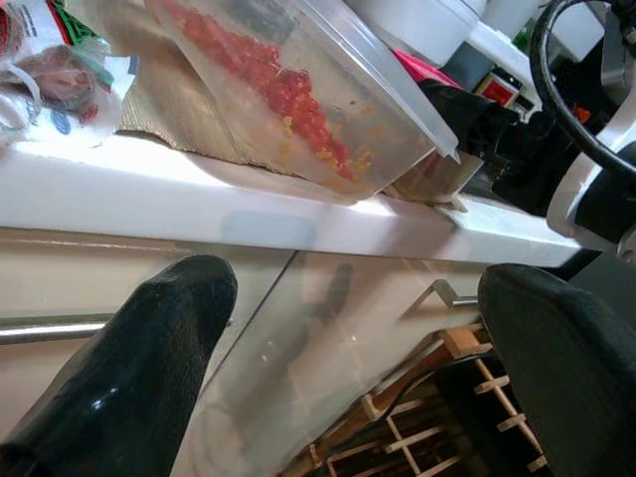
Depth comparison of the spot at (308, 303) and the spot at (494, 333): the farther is the spot at (308, 303).
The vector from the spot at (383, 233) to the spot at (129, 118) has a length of seven inches.
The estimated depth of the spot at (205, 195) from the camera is seven inches.
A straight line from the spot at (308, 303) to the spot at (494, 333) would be ten inches long.
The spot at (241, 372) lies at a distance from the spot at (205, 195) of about ten inches.
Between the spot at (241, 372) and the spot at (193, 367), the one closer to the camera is the spot at (193, 367).
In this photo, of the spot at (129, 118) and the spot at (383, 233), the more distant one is the spot at (383, 233).
